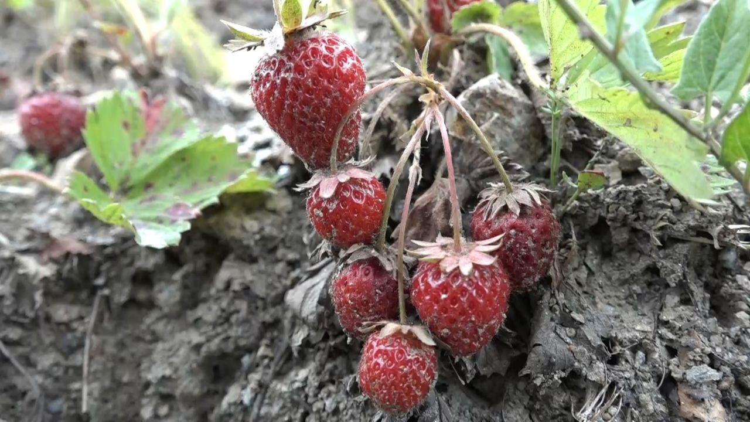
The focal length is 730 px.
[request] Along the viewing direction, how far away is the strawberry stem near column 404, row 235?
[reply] approximately 17.4 cm
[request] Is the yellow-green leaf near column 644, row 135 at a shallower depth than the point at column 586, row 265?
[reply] yep
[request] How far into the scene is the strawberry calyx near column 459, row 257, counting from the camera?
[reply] approximately 16.8 cm
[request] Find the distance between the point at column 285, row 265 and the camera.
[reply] approximately 24.0 cm
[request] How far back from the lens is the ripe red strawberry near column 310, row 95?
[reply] approximately 17.6 cm
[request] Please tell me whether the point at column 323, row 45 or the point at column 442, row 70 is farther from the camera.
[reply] the point at column 442, row 70
